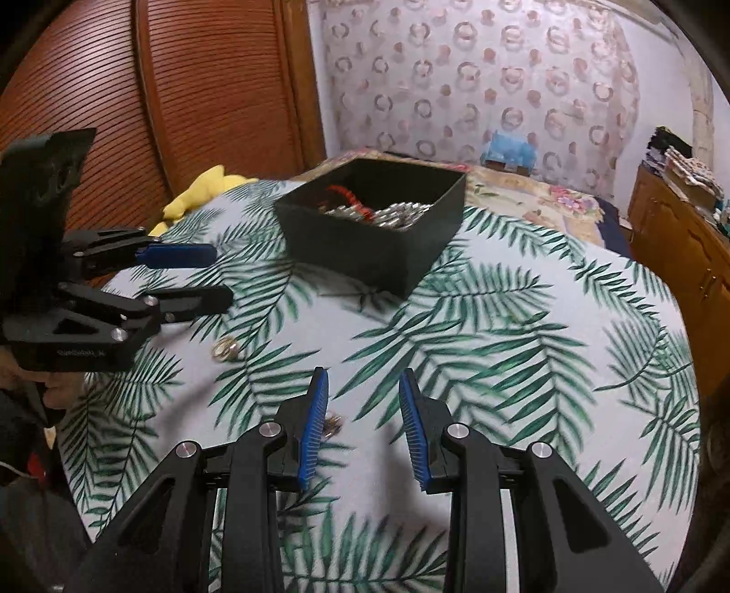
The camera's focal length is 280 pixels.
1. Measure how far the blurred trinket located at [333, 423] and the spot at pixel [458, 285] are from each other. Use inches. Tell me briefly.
It comes to 5.3 in.
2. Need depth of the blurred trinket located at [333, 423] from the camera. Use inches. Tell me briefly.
The camera is 5.7 in from the blurred trinket located at [333, 423].
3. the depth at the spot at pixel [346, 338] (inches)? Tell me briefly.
It's roughly 7.3 in from the lens.
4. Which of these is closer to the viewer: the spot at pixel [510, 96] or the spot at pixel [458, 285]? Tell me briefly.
The spot at pixel [458, 285], by the look of it.
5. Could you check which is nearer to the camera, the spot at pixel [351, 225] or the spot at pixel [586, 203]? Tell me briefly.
That's the spot at pixel [351, 225].
